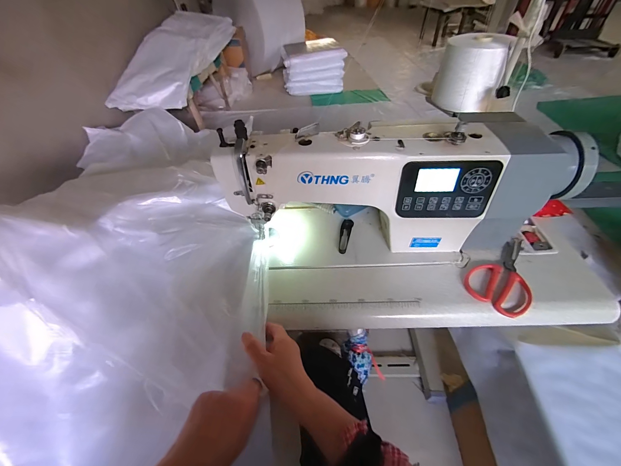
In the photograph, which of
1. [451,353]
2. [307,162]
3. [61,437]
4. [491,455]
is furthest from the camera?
[451,353]

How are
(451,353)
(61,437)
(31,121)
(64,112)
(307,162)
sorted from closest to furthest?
(307,162)
(61,437)
(451,353)
(31,121)
(64,112)

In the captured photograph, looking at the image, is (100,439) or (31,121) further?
(31,121)

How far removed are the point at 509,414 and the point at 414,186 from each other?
64.0cm

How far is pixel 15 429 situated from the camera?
457 mm

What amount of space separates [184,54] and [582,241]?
2882mm

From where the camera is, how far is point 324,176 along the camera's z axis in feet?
1.468

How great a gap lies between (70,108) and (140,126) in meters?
0.366

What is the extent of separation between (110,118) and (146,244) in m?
1.881

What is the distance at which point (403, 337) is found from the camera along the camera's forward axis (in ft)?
3.895

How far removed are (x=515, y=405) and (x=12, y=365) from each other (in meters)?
1.017

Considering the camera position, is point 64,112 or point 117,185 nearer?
point 117,185

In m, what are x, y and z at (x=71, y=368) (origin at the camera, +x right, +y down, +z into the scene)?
(-0.434, 0.245, 0.502)

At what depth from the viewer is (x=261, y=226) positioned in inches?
23.21

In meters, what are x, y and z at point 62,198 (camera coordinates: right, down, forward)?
(-0.606, -0.085, 0.678)

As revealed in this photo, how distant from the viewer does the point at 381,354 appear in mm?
1168

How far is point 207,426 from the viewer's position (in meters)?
0.322

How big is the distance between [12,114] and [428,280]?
6.147 ft

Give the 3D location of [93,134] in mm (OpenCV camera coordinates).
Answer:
(-1213, -553, 1550)

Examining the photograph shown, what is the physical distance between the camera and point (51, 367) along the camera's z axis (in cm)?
49.0

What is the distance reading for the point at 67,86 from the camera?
153.7cm

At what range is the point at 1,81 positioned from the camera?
3.906 ft

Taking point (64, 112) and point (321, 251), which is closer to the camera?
point (321, 251)
